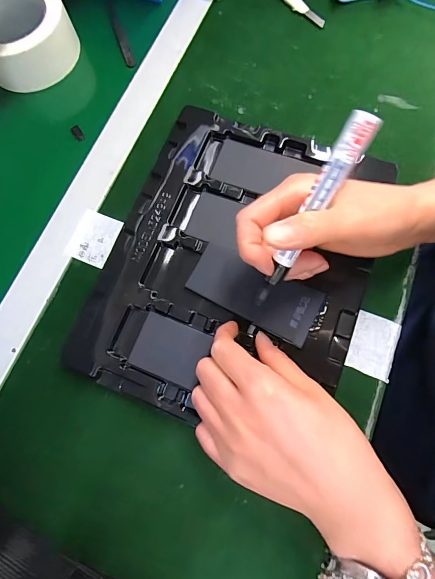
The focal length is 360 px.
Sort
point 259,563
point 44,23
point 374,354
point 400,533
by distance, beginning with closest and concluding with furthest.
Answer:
point 400,533
point 259,563
point 374,354
point 44,23

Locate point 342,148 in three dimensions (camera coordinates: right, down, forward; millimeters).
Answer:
(72, -83, 204)

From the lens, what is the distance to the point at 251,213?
0.236 meters

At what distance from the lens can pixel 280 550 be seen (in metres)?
0.282

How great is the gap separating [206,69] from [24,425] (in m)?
0.390

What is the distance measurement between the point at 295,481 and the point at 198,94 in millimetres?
364

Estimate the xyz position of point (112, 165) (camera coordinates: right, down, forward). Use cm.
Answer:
(-10.9, -13.0, 35.8)

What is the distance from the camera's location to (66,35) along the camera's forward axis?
0.363m

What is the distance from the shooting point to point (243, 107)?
368mm

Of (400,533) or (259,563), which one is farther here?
(259,563)

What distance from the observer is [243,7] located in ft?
1.274

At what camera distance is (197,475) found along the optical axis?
0.301m

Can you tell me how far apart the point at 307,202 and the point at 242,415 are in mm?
141

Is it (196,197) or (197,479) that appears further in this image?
(196,197)

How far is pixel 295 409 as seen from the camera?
0.232 meters

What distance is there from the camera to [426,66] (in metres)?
0.375

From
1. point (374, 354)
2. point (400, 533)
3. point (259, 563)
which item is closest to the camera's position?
point (400, 533)

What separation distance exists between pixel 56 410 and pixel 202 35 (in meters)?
0.414

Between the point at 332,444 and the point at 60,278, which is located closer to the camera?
the point at 332,444

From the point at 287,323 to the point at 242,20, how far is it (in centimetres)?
34.9

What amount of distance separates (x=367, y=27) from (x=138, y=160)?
30.1cm

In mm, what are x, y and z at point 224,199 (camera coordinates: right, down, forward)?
(6, -86, 331)

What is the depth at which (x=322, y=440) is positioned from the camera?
228 millimetres
